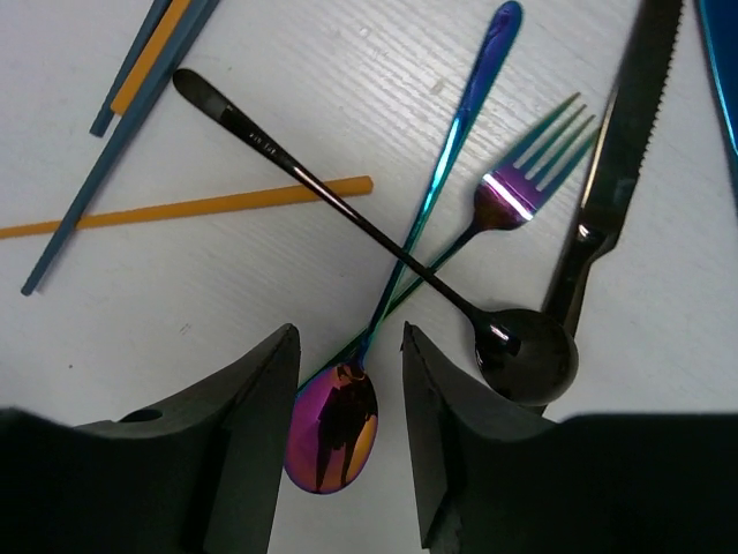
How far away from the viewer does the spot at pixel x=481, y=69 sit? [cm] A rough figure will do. 17 cm.
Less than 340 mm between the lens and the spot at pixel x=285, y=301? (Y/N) Y.
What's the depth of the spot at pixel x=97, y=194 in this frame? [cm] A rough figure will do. 19 cm.
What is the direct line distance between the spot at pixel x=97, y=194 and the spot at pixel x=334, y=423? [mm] 142 mm.
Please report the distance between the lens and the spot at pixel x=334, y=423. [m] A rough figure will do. 0.19 m.
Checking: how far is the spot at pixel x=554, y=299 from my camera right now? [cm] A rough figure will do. 19 cm.
